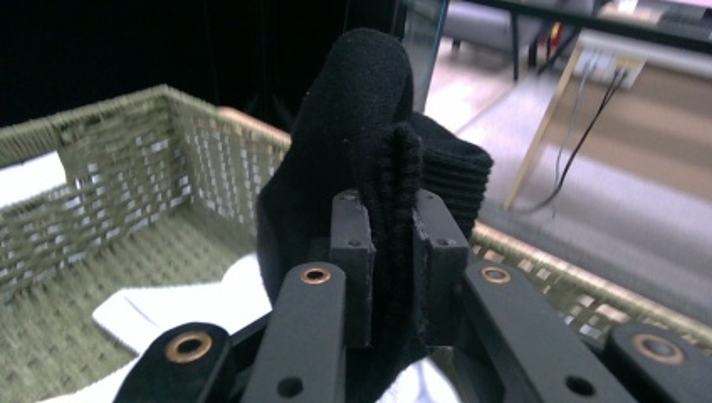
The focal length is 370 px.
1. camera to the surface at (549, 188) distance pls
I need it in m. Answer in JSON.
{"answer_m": 1.60}
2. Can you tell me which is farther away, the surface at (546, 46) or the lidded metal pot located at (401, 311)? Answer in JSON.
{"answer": null}
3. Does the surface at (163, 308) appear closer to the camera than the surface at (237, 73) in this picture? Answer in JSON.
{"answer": true}
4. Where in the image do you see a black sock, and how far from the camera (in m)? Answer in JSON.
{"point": [370, 158], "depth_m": 0.09}
